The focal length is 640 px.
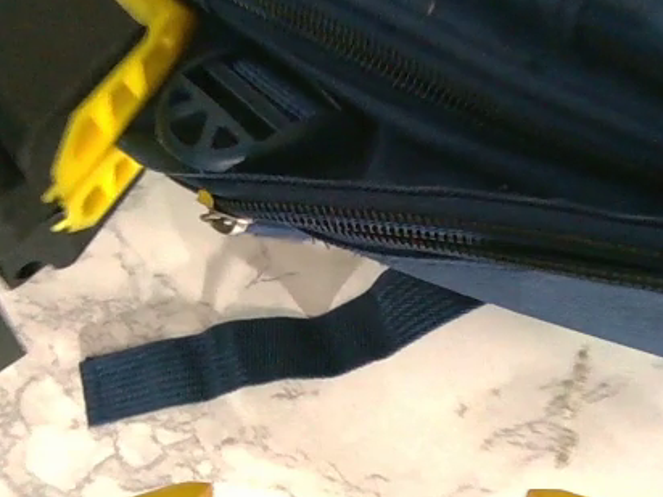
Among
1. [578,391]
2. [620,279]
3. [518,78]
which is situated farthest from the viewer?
[578,391]

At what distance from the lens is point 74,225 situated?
0.470ft

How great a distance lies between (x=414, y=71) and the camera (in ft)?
0.442

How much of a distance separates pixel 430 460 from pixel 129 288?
12.5 centimetres

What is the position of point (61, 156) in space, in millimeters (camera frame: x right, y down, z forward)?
(-51, -17, 123)

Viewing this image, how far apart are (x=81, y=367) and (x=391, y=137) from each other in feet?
0.517

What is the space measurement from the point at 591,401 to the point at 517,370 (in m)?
0.022

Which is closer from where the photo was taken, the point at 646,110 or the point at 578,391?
the point at 646,110

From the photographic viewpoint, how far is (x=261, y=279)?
8.57 inches

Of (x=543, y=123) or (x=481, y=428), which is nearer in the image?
(x=543, y=123)

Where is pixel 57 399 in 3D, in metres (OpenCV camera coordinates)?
(-0.104, 0.058, 0.244)

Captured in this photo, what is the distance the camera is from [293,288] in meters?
0.213

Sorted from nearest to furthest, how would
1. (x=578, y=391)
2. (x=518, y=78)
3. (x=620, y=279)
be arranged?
(x=620, y=279), (x=518, y=78), (x=578, y=391)

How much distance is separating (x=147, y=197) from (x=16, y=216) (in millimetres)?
120

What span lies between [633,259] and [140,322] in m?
0.180

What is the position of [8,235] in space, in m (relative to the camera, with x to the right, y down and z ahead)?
(-0.059, -0.002, 0.120)

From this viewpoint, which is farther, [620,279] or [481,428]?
[481,428]

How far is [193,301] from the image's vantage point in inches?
8.92

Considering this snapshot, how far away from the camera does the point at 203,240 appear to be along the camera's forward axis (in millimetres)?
227

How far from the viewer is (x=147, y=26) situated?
0.131 m

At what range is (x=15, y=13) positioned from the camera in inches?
4.80

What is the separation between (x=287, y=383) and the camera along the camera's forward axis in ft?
0.690

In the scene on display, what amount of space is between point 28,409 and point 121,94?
0.549ft
